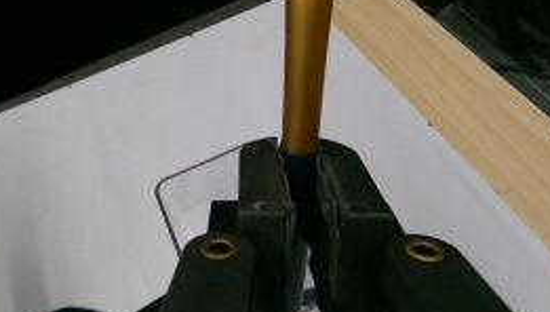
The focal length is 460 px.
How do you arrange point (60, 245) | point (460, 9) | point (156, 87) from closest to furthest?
point (60, 245) → point (156, 87) → point (460, 9)

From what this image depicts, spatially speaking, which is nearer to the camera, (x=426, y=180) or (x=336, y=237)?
(x=336, y=237)

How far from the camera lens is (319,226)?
0.089 meters

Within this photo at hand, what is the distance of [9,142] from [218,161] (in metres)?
0.248

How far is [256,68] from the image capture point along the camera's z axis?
1.347 feet

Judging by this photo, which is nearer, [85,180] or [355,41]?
[85,180]

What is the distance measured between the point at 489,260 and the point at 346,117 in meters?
0.146

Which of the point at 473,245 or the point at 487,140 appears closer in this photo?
the point at 473,245

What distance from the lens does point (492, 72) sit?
16.45 inches

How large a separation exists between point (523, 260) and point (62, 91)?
1.288 feet

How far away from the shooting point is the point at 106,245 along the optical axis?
0.324m

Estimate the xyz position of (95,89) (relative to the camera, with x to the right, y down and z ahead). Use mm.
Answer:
(-165, -61, 410)

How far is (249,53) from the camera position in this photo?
1.382 feet

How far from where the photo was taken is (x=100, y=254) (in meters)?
0.320

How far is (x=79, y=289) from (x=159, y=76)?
7.77 inches

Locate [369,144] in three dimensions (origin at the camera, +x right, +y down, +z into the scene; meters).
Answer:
(0.073, -0.009, 0.359)

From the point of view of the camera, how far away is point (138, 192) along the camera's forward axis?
0.346 metres

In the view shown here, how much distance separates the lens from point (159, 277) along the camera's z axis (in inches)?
12.17

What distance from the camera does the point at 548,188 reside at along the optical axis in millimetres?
352

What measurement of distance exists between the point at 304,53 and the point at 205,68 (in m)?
0.347

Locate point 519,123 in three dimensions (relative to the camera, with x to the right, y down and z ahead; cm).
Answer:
(20.0, -2.7, 38.6)

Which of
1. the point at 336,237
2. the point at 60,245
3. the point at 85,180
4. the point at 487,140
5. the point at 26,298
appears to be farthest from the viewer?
the point at 487,140

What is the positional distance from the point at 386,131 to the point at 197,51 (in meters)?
0.190
